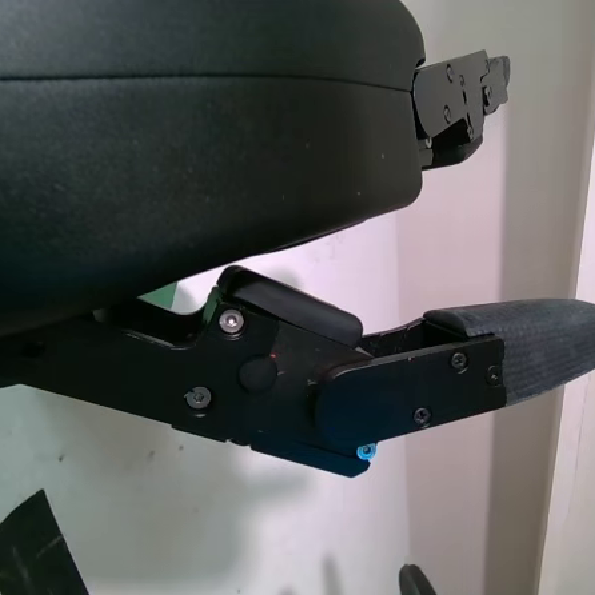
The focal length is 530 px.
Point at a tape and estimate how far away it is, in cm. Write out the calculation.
Pixel: (38, 567)
Edges: (2, 593), (73, 560)
Span in the image = √((73 - 2)² + (593 - 560)²) = 78 px
True span ≈ 2.9 cm
Depth = focal length · true span / span in the image = 530 · 2.9 / 78 = 19.7 cm
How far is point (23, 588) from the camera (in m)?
0.201
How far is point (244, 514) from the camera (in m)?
0.375
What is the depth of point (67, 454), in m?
0.218
